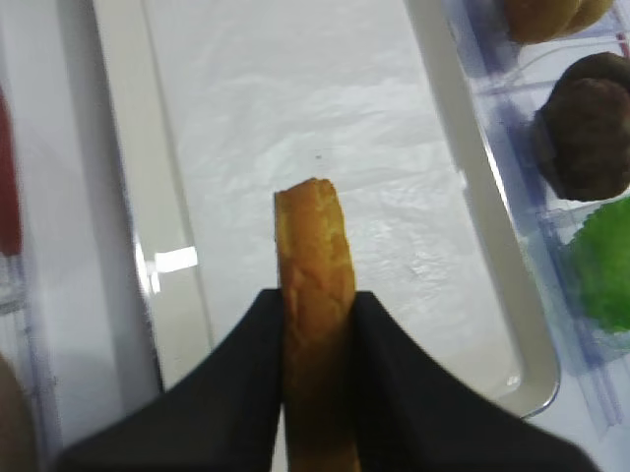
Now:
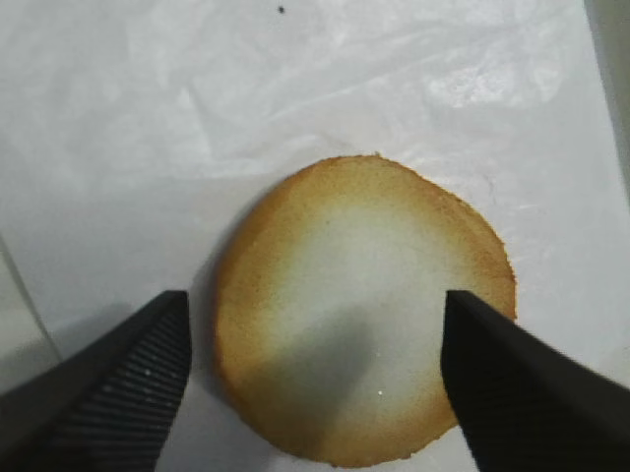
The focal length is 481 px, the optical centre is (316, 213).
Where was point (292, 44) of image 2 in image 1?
[322, 171]
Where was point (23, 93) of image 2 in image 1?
[210, 180]
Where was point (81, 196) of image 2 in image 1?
[227, 225]
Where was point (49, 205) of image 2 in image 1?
[213, 227]
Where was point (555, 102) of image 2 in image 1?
[443, 208]
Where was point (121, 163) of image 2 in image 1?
[245, 213]
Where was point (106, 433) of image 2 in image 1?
on the gripper
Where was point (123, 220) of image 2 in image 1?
[243, 238]
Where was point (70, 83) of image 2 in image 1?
[229, 178]
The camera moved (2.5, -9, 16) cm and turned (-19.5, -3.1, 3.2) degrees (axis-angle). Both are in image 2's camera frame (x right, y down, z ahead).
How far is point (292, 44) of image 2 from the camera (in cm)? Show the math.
Same point in image 1: (322, 171)
Lens distortion: small
Corrected for the turn = (322, 171) rotated by (19.5, 3.1, -3.2) degrees = (343, -7)
Disparity in x = 343 − 292 = 51 px
Pixels from centre = 343 − 316 = 27 px
Depth = (focal length × move right − pixels from centre × move ahead) / disparity = (481 × 2.5 − 27 × 16) / 51 = (1202.5 − 432) / 51 = 770.5 / 51 = 15.1 cm
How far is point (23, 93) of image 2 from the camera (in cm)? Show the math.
Same point in image 1: (210, 180)
Lens distortion: small
Corrected for the turn = (210, 180) rotated by (19.5, 3.1, -3.2) degrees = (223, 12)
Disparity in x = 223 − 23 = 200 px
Pixels from centre = 223 − 316 = -93 px
Depth = (focal length × move right − pixels from centre × move ahead) / disparity = (481 × 2.5 − (-93) × 16) / 200 = (1202.5 − (-1488)) / 200 = 2690.5 / 200 = 13.5 cm
